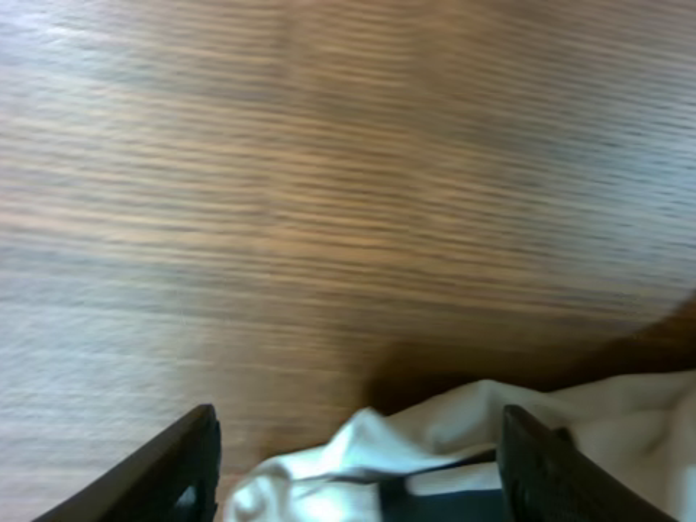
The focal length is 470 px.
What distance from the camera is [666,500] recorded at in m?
0.16

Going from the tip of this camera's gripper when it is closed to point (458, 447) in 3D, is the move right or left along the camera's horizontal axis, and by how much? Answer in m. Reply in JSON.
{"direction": "right", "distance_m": 0.037}

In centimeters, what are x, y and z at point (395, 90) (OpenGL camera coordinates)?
(1.3, 4.8, -13.2)

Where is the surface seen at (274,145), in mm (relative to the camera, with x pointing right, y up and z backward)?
(-21, 33, -136)

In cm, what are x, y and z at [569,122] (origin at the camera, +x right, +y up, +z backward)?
(6.7, 4.2, -13.9)

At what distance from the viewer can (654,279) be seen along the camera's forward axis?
16.0 cm

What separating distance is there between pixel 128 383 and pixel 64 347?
0.90 inches

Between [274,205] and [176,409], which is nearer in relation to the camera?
[274,205]

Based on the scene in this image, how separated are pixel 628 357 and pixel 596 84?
0.329ft

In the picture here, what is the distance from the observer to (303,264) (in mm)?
149

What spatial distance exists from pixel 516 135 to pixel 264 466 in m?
0.14

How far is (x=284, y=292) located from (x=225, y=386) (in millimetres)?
41

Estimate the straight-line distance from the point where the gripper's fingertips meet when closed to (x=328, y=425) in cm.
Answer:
8.1

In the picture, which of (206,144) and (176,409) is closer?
(206,144)

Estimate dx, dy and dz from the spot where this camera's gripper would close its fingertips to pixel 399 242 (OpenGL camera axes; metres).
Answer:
(0.014, 0.040, -0.054)

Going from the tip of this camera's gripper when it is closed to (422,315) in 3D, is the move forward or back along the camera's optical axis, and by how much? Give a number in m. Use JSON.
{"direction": "forward", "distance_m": 0.063}

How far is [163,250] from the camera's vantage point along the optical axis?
144 mm

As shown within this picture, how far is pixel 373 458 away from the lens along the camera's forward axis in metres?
0.16

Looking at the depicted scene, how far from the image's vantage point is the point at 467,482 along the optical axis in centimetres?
15.5

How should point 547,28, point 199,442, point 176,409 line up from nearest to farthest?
point 199,442
point 547,28
point 176,409

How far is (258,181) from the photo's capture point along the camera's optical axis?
13.9 centimetres

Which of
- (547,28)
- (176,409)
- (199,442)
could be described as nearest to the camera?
(199,442)

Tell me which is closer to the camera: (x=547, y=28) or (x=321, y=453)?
(x=547, y=28)

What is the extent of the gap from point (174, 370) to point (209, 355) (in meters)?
0.01

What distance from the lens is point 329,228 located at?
0.477 ft

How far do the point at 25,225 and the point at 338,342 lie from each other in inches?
3.95

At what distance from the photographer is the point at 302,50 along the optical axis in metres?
0.13
